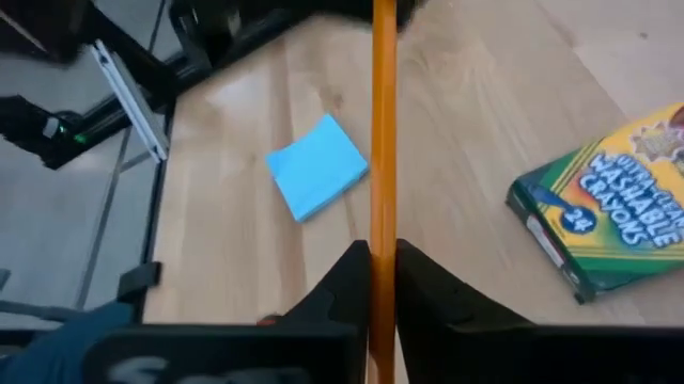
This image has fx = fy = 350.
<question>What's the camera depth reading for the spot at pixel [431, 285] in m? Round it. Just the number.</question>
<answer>0.07</answer>
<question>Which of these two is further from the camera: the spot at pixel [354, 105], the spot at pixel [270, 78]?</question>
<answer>spot at pixel [270, 78]</answer>
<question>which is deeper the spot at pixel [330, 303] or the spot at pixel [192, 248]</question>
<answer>spot at pixel [192, 248]</answer>
